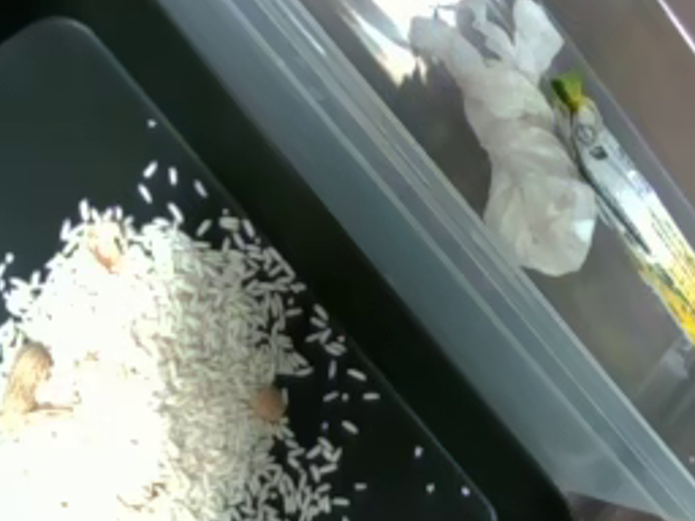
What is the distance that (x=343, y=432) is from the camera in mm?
316

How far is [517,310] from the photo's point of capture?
239 mm

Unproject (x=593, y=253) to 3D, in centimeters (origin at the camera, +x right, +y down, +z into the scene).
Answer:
(9.5, -0.2, 33.8)

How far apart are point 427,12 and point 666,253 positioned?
0.129 m

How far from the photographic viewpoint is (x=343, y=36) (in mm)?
335

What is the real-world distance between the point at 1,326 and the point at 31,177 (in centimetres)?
4.9

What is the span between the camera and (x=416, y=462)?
32.4cm

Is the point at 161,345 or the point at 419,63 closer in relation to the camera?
the point at 161,345

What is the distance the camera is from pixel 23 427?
0.911 ft

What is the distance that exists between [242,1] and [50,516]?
0.168 m

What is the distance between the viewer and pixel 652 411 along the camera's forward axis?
35.0 centimetres

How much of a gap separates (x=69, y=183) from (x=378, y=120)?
12.0 centimetres

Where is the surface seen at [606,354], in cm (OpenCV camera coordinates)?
(10.4, 3.8, 34.7)

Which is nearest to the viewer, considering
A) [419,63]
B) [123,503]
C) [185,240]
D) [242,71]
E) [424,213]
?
[424,213]

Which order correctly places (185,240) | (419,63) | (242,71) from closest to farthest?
(242,71) → (185,240) → (419,63)

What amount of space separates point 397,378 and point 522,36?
0.131m

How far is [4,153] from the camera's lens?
0.289m

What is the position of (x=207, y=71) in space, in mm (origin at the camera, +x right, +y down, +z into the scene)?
(-43, -58, 279)

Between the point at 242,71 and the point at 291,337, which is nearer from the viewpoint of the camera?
the point at 242,71

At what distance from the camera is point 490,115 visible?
0.323 meters

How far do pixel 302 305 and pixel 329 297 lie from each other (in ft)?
0.033

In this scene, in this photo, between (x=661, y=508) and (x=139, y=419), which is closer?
(x=661, y=508)

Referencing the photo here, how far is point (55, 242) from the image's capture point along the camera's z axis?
0.290 meters
